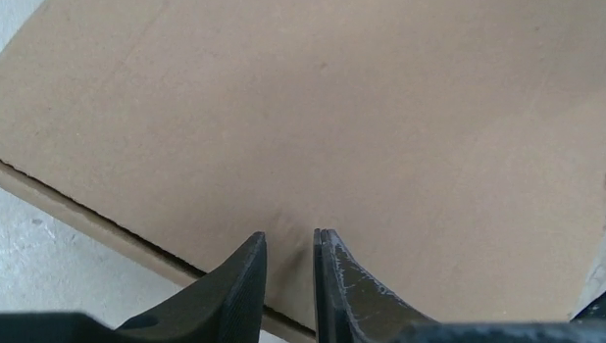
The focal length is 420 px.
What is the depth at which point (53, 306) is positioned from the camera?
7.21 inches

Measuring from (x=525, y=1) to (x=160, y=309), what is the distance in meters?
0.21

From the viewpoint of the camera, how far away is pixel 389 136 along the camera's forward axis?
0.17 metres

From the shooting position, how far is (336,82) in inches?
6.44

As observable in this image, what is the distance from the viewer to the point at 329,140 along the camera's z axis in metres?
0.16

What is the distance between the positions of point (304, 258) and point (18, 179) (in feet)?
0.31

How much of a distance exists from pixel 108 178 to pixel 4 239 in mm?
80

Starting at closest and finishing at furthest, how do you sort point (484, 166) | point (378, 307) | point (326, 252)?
point (378, 307)
point (326, 252)
point (484, 166)

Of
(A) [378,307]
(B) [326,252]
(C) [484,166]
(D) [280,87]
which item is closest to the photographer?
(A) [378,307]

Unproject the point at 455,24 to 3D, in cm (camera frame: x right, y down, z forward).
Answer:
(6.8, -6.5, 18.3)

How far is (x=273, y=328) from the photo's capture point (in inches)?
5.91

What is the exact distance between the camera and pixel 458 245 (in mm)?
177

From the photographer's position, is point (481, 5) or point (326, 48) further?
point (481, 5)

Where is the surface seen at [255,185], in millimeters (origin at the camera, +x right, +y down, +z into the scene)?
(-17, 5, 151)

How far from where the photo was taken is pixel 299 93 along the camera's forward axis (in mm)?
159

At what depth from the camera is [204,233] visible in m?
0.14

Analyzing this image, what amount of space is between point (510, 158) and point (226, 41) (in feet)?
0.44

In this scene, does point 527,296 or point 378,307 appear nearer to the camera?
point 378,307

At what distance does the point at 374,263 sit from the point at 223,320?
9.5 centimetres

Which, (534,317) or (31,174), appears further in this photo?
(534,317)

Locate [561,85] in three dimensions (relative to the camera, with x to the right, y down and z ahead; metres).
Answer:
(0.127, -0.042, 0.200)

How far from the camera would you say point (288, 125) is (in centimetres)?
15.6

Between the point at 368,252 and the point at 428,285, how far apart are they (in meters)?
0.03
